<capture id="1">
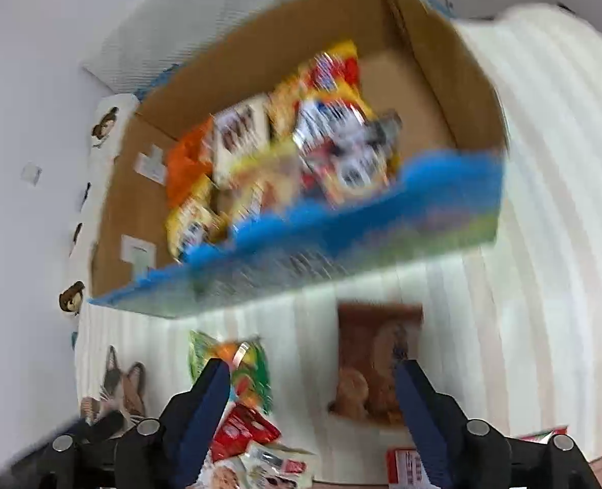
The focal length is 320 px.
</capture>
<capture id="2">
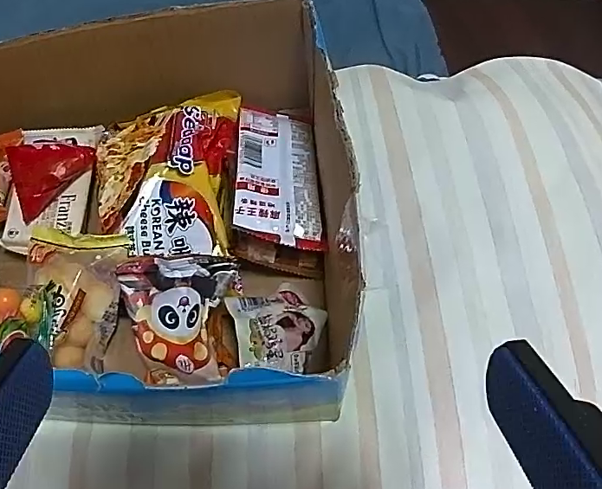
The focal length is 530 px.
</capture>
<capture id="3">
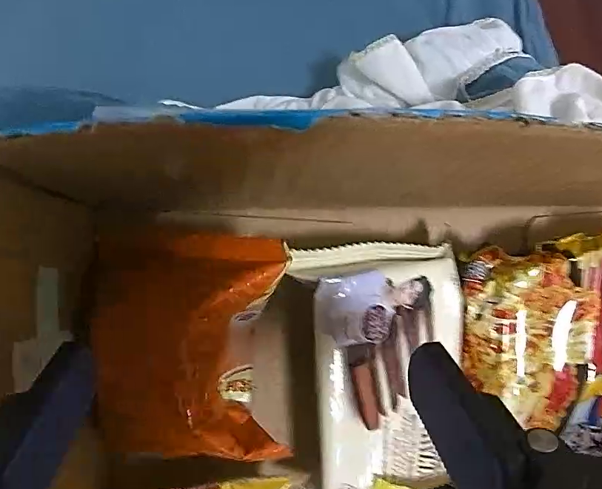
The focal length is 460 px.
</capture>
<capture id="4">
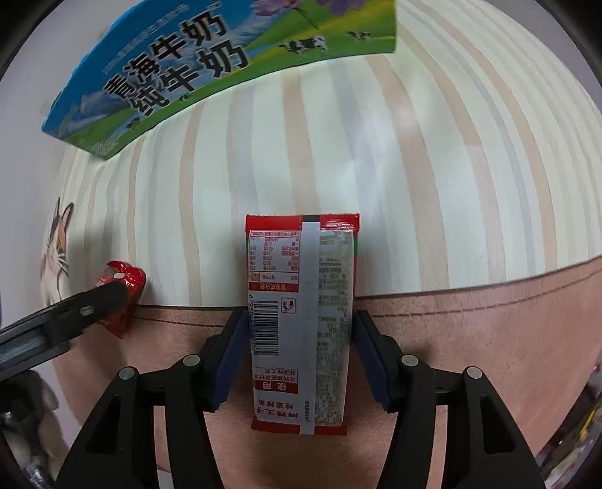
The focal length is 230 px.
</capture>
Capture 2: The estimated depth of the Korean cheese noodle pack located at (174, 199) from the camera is 37.5 cm.
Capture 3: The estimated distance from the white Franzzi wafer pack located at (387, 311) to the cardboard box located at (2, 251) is 12.9 cm.
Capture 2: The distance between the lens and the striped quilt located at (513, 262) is 36.6 cm.
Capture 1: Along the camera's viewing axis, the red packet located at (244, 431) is 26.0 cm out.
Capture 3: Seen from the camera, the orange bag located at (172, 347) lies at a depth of 14.8 cm.
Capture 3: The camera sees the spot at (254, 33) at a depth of 57.9 cm.
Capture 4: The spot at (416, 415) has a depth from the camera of 4.9 cm.
